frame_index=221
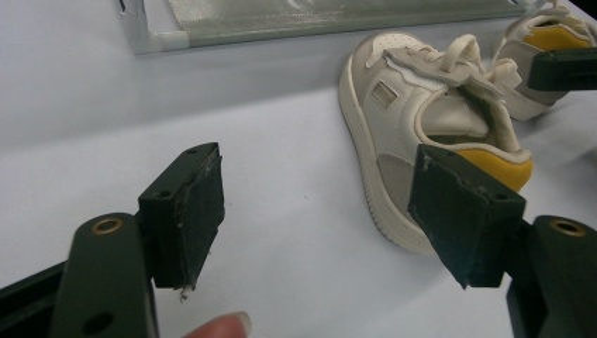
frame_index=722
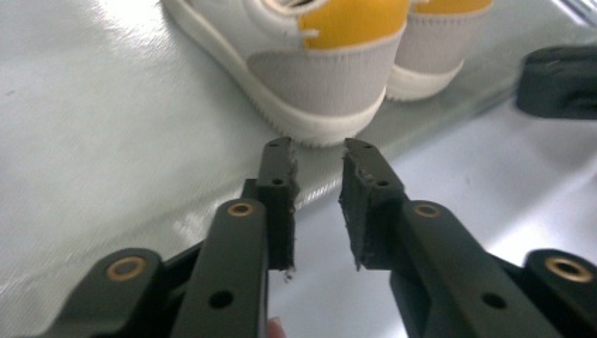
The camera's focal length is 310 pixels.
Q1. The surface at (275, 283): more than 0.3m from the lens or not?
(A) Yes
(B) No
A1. B

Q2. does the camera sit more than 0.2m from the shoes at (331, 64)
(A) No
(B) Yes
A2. A

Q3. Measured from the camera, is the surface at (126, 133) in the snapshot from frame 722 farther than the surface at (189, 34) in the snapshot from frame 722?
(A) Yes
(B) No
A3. B

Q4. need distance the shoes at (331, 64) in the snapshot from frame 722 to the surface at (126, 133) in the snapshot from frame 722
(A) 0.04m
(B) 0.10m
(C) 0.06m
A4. B

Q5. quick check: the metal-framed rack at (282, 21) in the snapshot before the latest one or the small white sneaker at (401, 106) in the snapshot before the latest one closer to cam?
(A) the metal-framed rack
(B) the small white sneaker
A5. B

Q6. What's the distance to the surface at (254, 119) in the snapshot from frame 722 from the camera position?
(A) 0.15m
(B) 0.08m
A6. A

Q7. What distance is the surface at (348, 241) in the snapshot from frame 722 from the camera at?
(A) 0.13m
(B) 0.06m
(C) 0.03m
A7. A

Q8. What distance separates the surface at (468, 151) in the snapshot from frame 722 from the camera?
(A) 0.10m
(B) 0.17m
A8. B

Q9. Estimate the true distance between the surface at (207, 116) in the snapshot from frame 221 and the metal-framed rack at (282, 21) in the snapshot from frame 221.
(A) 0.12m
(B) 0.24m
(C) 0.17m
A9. A

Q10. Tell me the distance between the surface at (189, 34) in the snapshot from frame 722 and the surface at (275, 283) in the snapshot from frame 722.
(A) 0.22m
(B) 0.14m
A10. B

